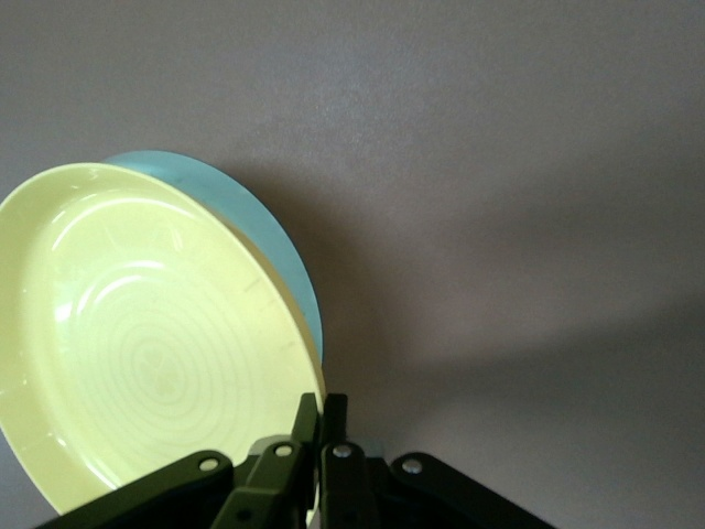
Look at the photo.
**Quick sanity check: pixel x=387, y=435 more than 6 inches out from the camera? (yes/no)**
Yes.

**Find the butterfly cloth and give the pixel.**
Can't see any butterfly cloth.

**How far from the green plate at x=253, y=220 is pixel x=323, y=46? Roughly is fine. Spell it out.**
Three inches.

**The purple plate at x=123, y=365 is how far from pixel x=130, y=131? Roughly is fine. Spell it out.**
No purple plate visible.

**Is there a yellow plate in this image? (yes/no)**
Yes.

**Pixel x=130, y=201 is how far from the camera? Roughly is fine. Spell it out.**
Seven inches.

